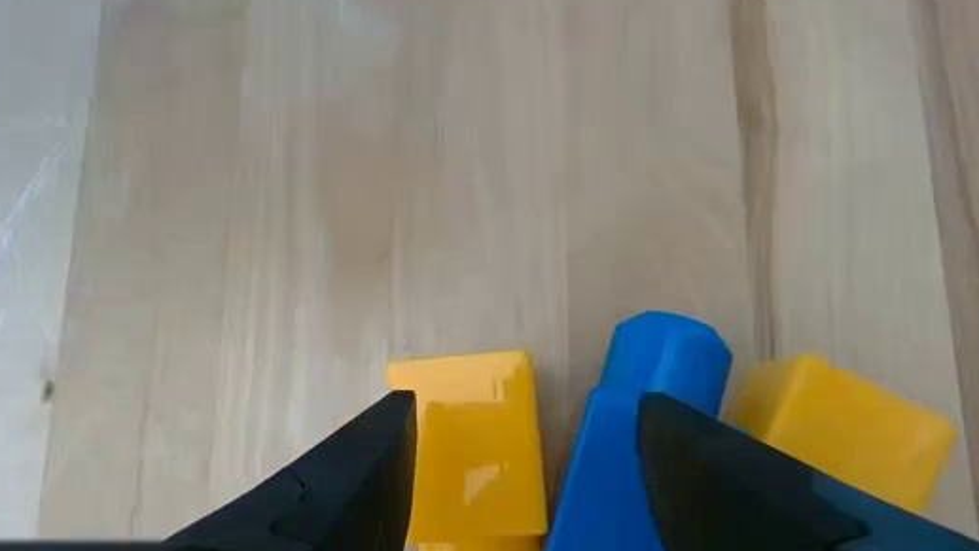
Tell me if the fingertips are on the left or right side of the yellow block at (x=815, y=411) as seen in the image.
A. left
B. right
A
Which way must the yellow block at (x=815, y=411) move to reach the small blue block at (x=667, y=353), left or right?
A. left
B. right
A
